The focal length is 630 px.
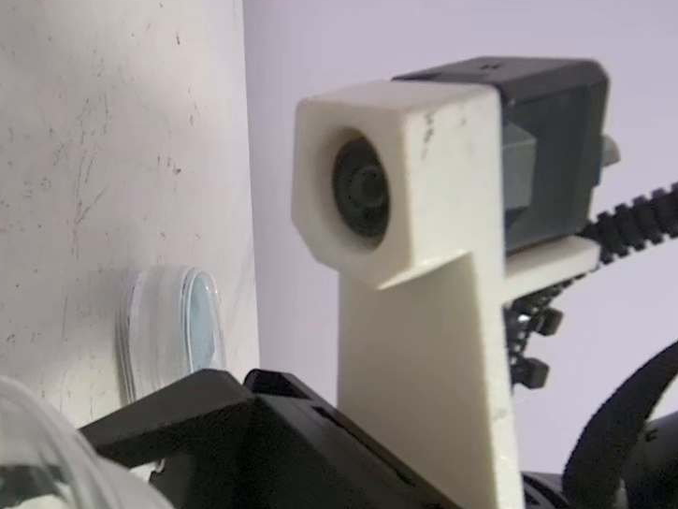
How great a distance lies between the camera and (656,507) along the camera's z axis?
174 millimetres

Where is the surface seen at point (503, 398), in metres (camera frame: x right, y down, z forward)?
(0.028, 0.026, 0.132)

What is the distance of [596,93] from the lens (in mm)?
127

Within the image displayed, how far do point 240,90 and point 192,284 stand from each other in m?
0.423

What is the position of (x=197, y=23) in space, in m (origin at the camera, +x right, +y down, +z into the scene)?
(-0.114, -0.170, 0.510)

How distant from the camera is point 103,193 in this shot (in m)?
0.291

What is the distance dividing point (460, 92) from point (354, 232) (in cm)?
2.9

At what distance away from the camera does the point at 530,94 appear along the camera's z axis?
12.1 centimetres

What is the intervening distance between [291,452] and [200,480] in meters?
0.026

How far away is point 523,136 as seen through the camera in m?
0.122

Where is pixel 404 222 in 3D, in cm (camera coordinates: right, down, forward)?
(0.9, -0.5, 11.6)

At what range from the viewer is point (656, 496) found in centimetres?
17.5

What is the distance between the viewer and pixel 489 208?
0.121 m

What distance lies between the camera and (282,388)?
18.1 cm

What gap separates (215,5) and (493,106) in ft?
1.679

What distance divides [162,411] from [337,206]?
0.205 feet

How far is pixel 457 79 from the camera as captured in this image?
126 millimetres
